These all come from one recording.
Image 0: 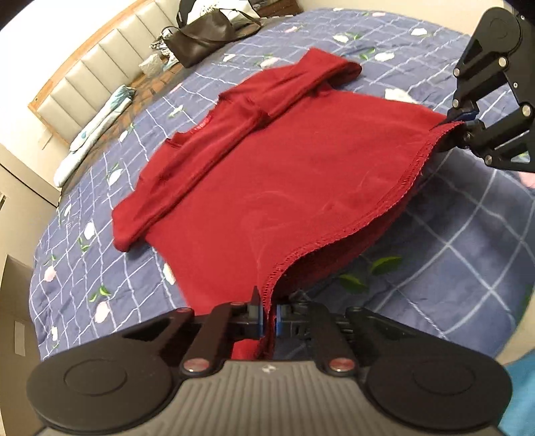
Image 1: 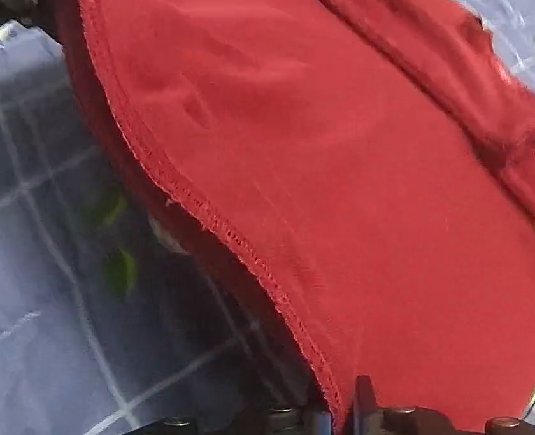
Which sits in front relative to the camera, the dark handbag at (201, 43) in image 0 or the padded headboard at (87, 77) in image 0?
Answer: The dark handbag is in front.
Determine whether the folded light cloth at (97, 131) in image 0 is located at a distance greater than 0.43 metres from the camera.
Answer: yes
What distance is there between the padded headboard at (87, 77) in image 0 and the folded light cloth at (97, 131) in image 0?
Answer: I get 0.612 metres.
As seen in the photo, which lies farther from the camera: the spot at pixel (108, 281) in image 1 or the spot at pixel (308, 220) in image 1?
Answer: The spot at pixel (308, 220) in image 1 is further.
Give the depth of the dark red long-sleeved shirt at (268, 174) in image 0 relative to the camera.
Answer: Roughly 0.318 metres from the viewpoint.
